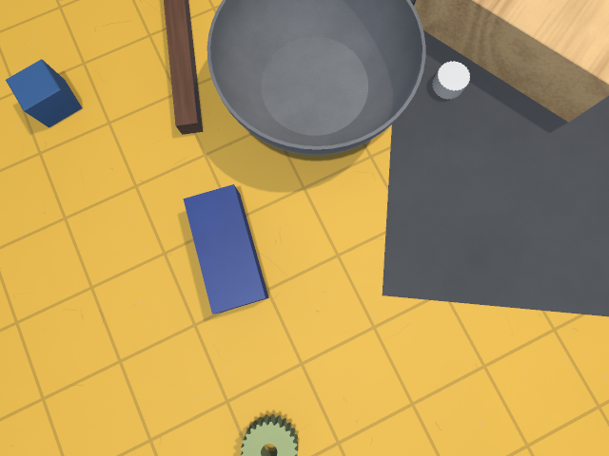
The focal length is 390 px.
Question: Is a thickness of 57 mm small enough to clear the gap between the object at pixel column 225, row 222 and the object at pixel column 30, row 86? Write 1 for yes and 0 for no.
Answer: 1

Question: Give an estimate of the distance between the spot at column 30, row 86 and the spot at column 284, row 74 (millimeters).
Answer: 170 mm.

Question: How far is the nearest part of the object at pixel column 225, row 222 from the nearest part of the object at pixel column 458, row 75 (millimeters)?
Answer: 161 mm.

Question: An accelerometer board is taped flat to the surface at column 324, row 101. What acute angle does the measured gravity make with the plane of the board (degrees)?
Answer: 90°.

